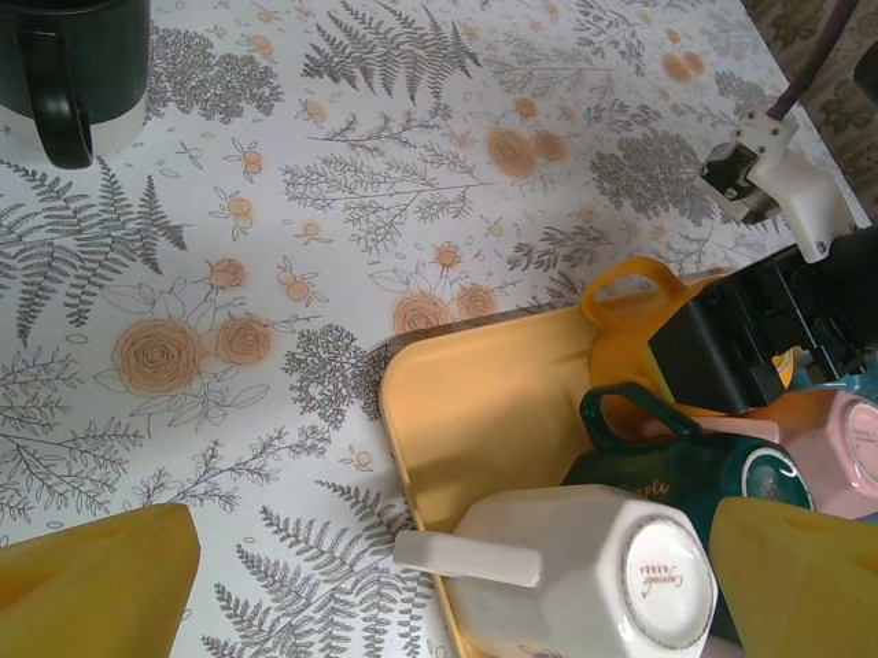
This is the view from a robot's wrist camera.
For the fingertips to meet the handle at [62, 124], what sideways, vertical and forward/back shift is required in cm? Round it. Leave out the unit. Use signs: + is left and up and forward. 15, 5, 15
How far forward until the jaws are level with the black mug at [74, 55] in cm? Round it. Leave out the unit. 18
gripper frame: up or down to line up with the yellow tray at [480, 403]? down
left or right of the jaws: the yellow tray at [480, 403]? right
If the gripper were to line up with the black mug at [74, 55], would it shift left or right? left
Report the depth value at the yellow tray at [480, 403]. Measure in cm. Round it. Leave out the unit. 32
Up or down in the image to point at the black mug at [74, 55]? up
